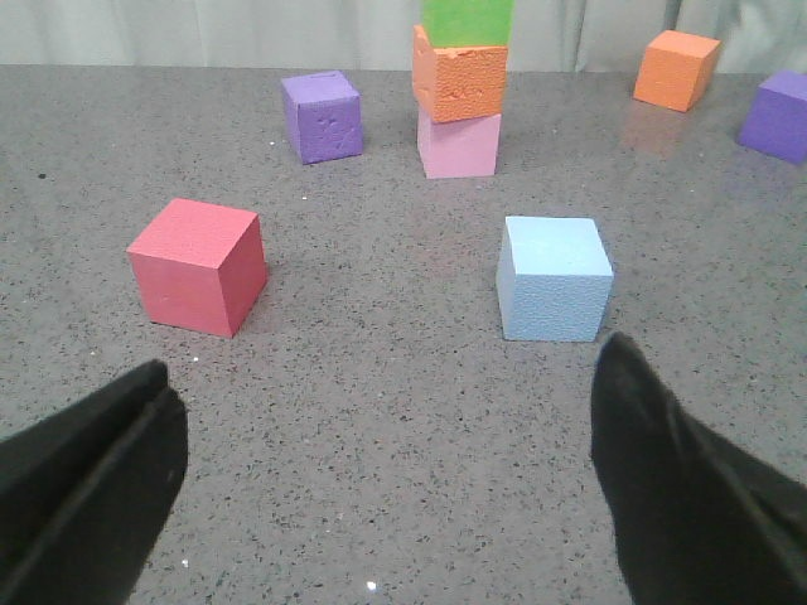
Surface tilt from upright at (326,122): 1°
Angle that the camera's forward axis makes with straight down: 47°
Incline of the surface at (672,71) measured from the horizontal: 89°
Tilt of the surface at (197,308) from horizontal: 90°
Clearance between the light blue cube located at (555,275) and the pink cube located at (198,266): 160 mm
